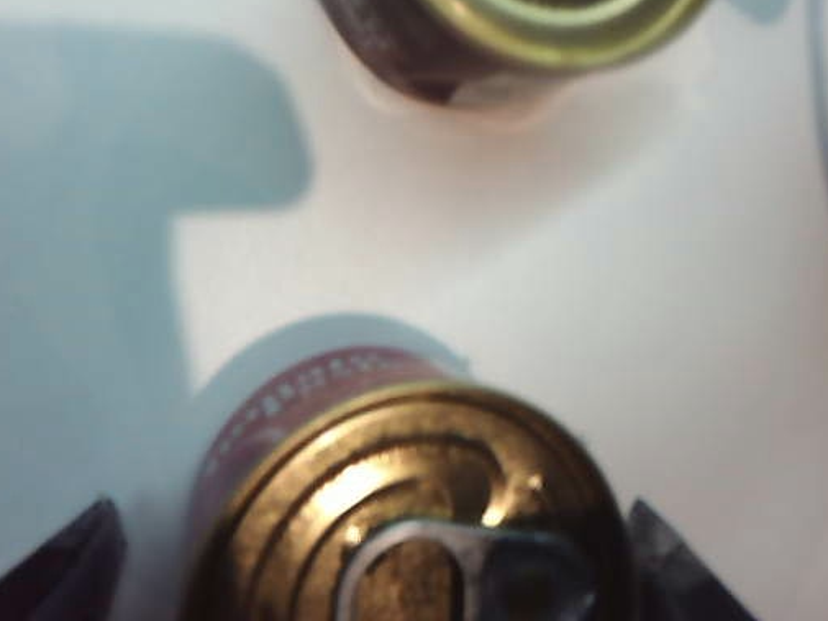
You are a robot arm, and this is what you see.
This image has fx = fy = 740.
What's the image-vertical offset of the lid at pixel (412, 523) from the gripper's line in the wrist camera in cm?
The lid at pixel (412, 523) is 0.7 cm up.
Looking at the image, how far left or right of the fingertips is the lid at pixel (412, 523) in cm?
Looks like 0.6 cm right.
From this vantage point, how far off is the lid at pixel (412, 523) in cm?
Roughly 8.7 cm.
